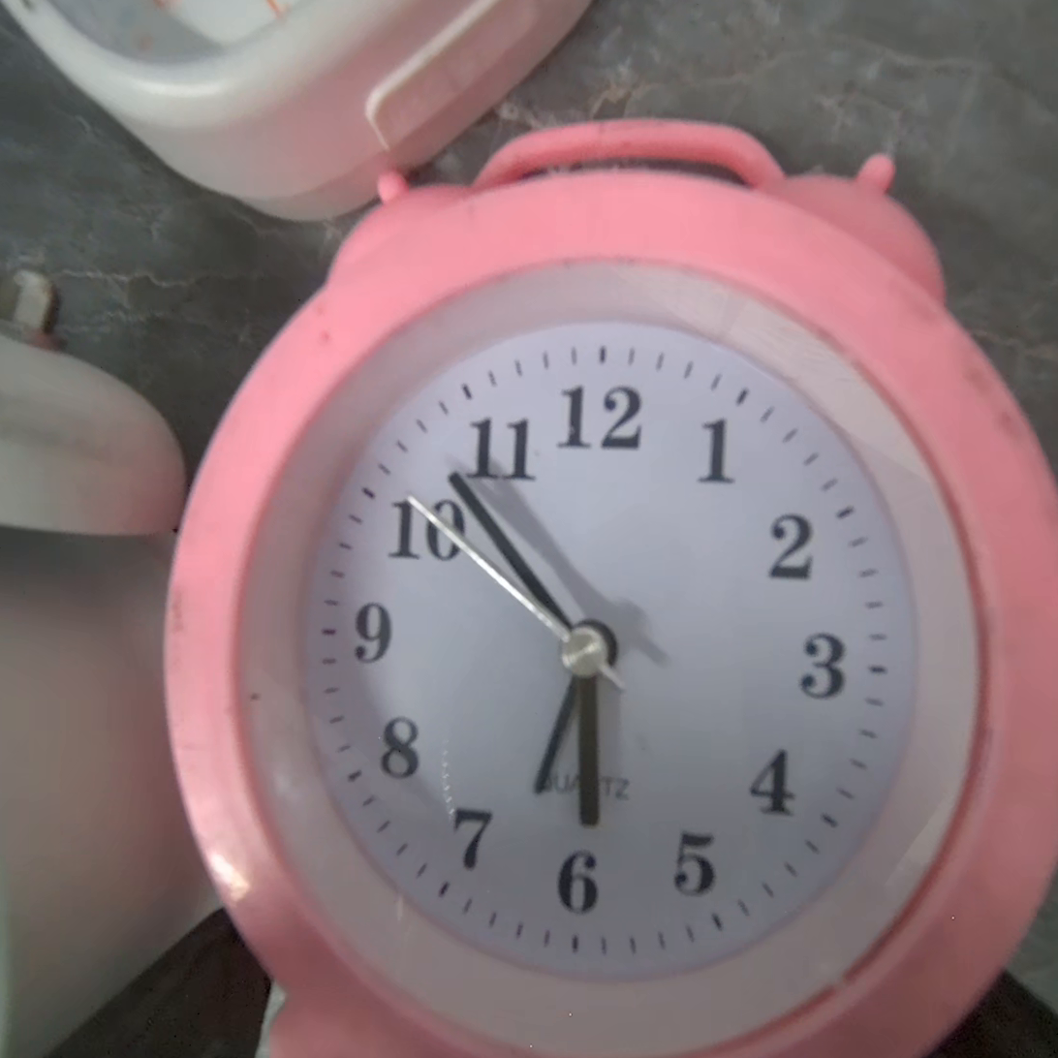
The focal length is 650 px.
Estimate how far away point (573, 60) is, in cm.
11.2
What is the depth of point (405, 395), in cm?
8.4
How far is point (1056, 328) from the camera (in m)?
0.104
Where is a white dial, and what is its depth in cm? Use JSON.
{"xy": [687, 513], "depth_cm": 8.3}
